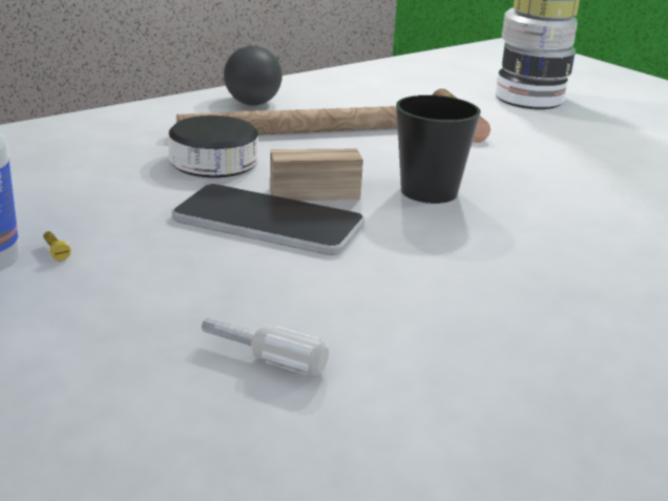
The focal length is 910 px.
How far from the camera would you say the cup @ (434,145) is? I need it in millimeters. 786 mm.
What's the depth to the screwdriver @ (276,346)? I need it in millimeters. 565 mm.
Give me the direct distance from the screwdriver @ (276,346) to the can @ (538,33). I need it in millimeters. 629 mm.
